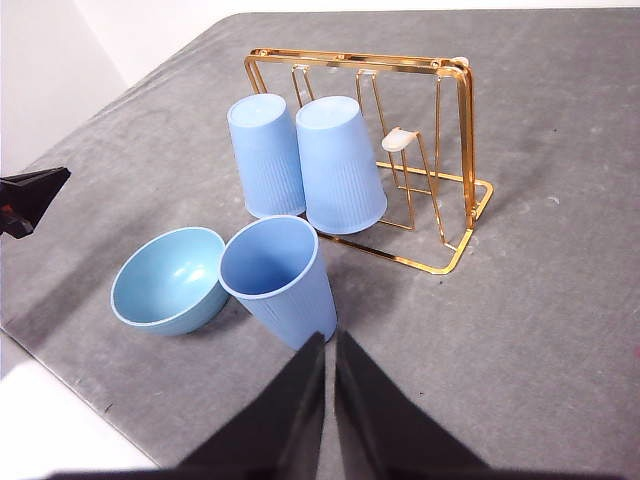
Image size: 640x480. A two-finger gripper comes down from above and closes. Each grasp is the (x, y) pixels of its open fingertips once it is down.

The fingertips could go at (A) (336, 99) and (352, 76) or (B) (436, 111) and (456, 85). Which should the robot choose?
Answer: A

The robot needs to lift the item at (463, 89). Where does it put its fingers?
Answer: [[336, 99], [356, 77]]

